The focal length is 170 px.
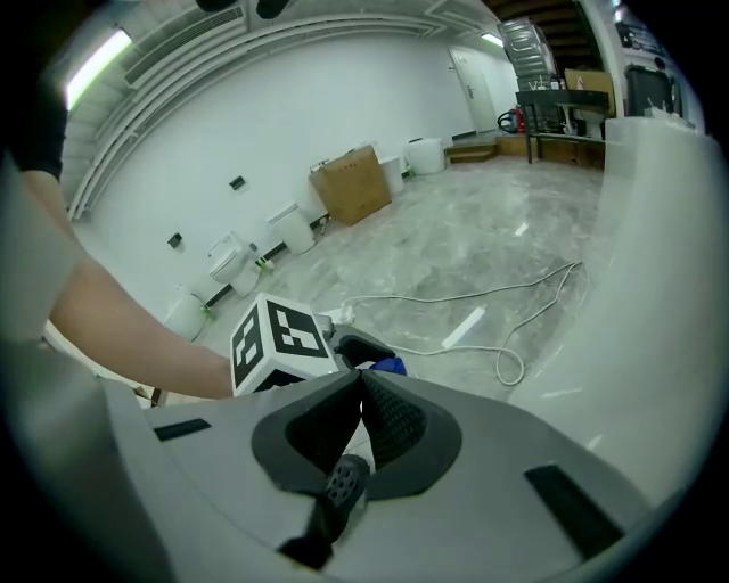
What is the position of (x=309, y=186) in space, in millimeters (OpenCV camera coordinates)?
(-731, -1370, 2035)

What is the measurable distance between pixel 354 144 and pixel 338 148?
0.243 m

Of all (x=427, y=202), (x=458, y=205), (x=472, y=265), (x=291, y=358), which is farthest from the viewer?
(x=427, y=202)

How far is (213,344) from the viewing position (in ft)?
4.199

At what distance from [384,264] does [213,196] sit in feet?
7.537

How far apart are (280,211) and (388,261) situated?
1.233 m

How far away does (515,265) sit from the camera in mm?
603

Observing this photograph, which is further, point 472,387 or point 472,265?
point 472,265

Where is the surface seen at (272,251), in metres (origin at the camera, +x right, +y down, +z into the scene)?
(-1.284, -0.539, 2.228)

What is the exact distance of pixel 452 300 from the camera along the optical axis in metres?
0.640

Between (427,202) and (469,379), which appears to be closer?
(469,379)

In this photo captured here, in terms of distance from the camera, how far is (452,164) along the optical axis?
2.162 metres

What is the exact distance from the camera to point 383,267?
0.988 meters

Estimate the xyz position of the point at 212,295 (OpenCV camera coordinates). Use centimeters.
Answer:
(-227.2, 9.0, 209.3)

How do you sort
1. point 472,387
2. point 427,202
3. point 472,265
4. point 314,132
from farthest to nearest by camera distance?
point 314,132
point 427,202
point 472,265
point 472,387

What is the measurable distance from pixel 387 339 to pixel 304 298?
680 millimetres

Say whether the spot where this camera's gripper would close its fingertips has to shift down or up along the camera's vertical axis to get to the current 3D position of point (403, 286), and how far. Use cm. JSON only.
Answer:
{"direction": "up", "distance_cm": 6.8}

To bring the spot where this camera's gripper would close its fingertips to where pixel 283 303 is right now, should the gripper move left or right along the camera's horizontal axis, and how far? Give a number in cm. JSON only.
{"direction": "left", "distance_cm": 6.8}

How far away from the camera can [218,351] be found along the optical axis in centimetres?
115.5

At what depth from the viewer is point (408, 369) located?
53.2 cm

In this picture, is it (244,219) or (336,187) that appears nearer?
(336,187)

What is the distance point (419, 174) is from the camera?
2.280 m

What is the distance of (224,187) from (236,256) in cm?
98.9

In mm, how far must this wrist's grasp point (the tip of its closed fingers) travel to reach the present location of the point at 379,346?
149

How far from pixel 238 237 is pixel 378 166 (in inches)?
75.04

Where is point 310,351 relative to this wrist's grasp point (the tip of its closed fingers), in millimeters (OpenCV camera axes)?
(-36, -4, 22)

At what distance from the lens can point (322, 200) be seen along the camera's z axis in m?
2.130
